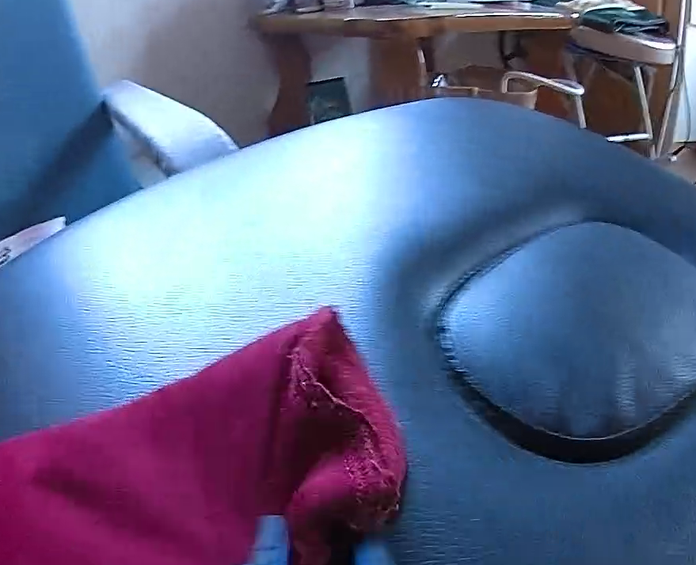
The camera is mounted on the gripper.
Prompt: What depth does the camera see pixel x=399, y=199 at?
1: 508 millimeters
2: 1762 millimeters
3: 946 millimeters
4: 272 millimeters
Response: 4: 272 millimeters

Prompt: Estimate how far pixel x=471, y=354 lies from pixel x=478, y=47 in the physical scene.
1: 1020 millimeters
2: 1951 millimeters
3: 279 millimeters
4: 534 millimeters
Response: 1: 1020 millimeters

Prompt: What is the distance between the camera and pixel x=564, y=272?
1: 380 millimeters
2: 210 millimeters
3: 116 millimeters
4: 689 millimeters
Response: 2: 210 millimeters

Prompt: So how far away from us is pixel x=573, y=149 in this picture?
1: 534 millimeters
2: 321 millimeters
Response: 2: 321 millimeters

Prompt: How much is the distance from pixel x=399, y=199 to pixel x=583, y=445?
1: 345 millimeters
2: 171 millimeters
Response: 2: 171 millimeters

Prompt: How far is pixel x=471, y=354 from me, looking through this camera?
1: 276 millimeters
2: 176 millimeters
Response: 2: 176 millimeters

Prompt: Depth reading at pixel x=478, y=47?
1: 1691 millimeters
2: 985 millimeters
Response: 2: 985 millimeters

Prompt: Please determine how far apart pixel x=161, y=17 and pixel x=564, y=272 are.
1: 1020 millimeters
2: 531 millimeters
Response: 1: 1020 millimeters

